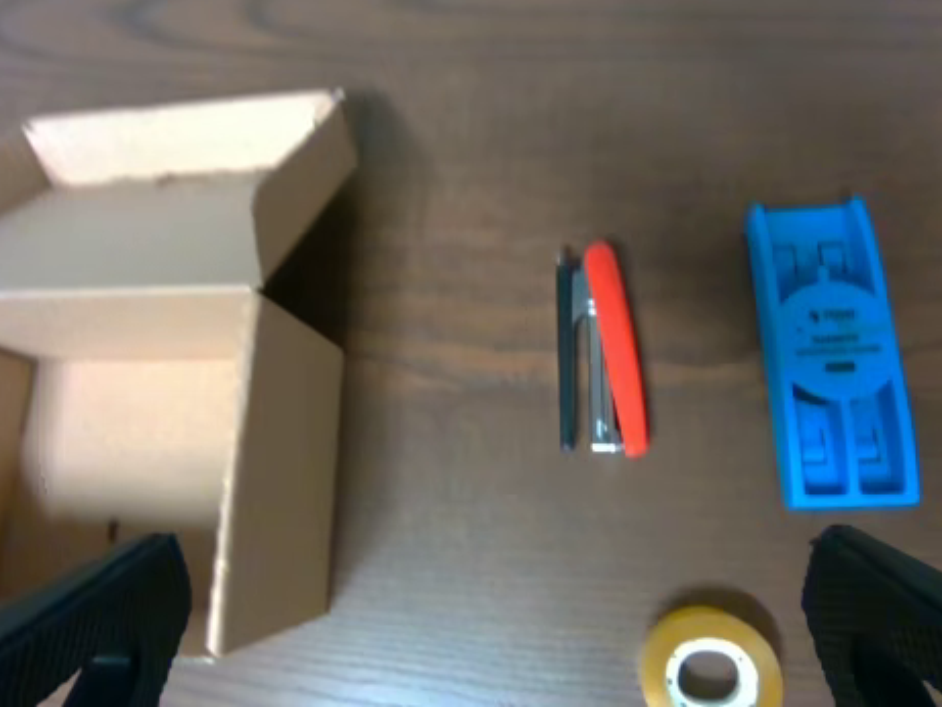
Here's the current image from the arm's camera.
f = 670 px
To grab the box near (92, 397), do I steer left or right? Left
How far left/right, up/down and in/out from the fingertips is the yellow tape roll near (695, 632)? Right: 0.088 m; down: 0.162 m; forward: 0.133 m
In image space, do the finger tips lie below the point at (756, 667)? No
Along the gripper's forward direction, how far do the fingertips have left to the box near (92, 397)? ~0.248 m
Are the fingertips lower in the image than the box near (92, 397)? Yes
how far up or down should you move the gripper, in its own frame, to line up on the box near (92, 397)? Down: 0.113 m
